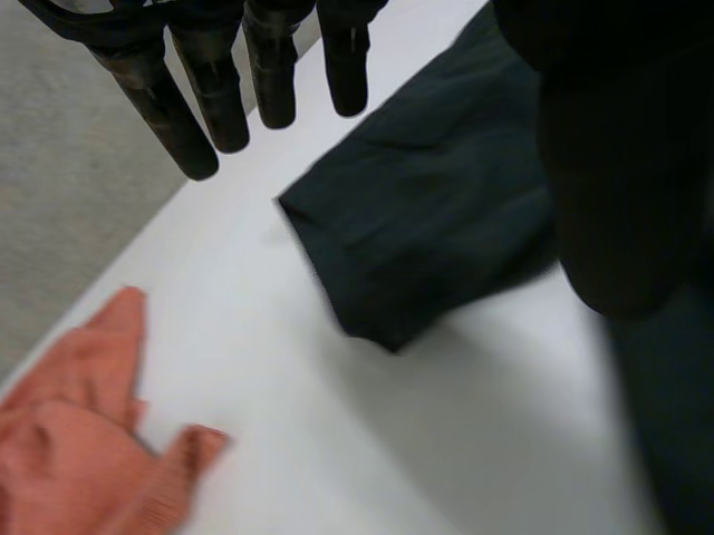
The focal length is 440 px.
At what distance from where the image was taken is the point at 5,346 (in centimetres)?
59.2

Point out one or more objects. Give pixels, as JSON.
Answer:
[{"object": "leg hem", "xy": [424, 223]}]

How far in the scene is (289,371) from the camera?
31.4cm

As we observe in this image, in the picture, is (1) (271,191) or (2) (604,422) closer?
(2) (604,422)

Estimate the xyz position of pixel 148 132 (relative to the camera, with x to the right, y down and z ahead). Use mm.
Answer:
(-288, -192, 599)

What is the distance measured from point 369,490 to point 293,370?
0.104 m

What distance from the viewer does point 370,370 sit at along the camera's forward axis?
0.279 m

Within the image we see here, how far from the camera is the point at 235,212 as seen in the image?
499 mm

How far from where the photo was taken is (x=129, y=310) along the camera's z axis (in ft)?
1.519

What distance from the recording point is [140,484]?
1.020 feet

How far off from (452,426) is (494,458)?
0.089ft

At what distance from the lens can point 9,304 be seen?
0.577 meters

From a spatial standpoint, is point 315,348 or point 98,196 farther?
point 98,196

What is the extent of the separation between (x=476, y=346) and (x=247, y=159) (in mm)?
426

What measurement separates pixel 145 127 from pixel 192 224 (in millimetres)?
169

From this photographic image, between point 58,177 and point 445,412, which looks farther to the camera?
point 58,177

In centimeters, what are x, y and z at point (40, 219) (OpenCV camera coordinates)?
(-41.2, -6.8, 56.3)

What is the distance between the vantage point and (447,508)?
0.212 m
